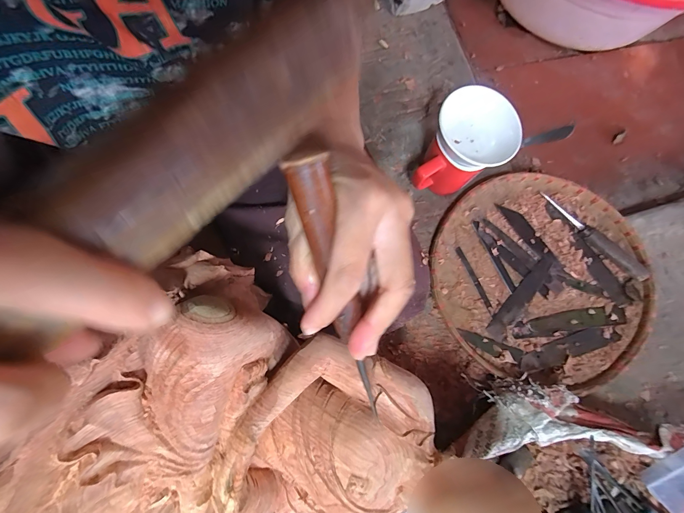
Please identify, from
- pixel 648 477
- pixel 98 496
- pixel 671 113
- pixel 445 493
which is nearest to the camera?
pixel 98 496

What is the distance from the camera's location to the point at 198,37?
200mm

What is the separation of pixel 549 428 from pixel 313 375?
26.7cm

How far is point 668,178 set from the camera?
528 mm

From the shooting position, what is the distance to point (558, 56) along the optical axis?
0.611 m

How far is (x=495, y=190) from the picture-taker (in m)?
0.463

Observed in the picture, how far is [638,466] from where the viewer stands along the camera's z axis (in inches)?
12.89

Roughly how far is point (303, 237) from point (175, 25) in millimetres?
150

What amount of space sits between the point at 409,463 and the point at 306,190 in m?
0.204

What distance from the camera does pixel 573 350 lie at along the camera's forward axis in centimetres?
40.7

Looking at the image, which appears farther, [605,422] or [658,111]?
[658,111]

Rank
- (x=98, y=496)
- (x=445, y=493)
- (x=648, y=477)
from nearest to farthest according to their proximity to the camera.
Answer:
1. (x=98, y=496)
2. (x=445, y=493)
3. (x=648, y=477)

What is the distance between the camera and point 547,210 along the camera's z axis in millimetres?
457

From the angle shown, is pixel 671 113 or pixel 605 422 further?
pixel 671 113

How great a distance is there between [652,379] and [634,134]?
0.419 m

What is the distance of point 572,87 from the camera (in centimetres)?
59.5

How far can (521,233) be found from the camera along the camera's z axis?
45.1 centimetres

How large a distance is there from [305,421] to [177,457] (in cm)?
8.5

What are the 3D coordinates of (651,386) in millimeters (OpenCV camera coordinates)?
(400, 168, 408)

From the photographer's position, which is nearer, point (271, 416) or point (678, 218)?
point (271, 416)

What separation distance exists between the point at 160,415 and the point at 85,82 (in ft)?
0.653

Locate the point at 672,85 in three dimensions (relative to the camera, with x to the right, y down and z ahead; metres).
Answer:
(0.622, -0.322, 0.595)

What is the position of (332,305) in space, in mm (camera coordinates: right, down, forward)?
(-4, 24, 156)
